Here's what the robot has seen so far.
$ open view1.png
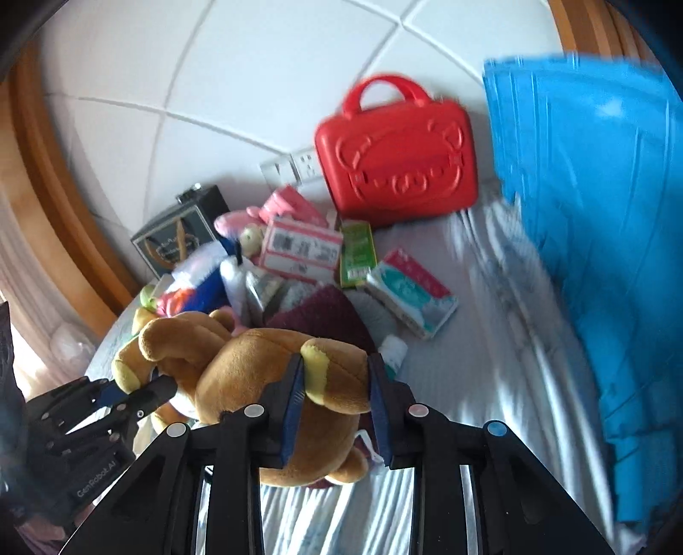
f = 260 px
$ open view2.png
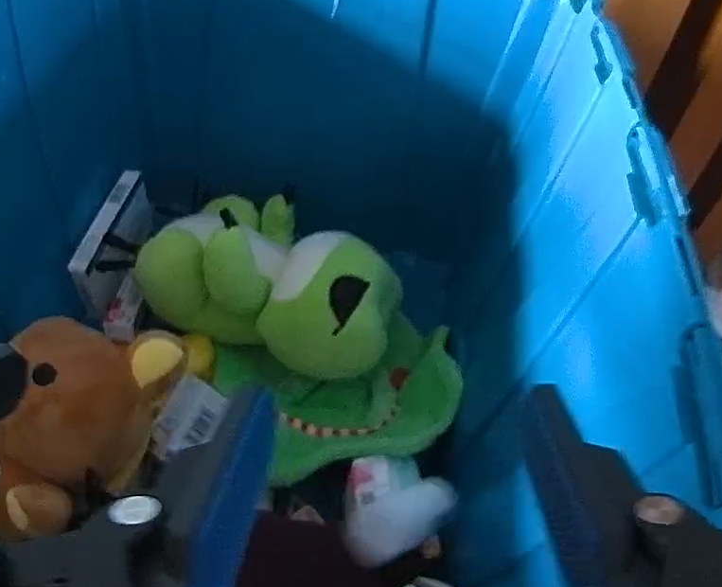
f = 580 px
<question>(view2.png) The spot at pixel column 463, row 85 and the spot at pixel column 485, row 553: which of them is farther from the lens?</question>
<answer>The spot at pixel column 463, row 85</answer>
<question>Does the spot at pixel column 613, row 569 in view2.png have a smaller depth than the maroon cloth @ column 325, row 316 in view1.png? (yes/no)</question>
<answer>Yes</answer>
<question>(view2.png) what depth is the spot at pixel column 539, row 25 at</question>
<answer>0.385 m</answer>
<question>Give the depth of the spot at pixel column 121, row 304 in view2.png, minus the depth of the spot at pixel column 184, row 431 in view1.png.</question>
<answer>0.399 m</answer>
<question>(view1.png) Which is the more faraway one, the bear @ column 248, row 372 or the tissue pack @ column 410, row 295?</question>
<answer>The tissue pack</answer>
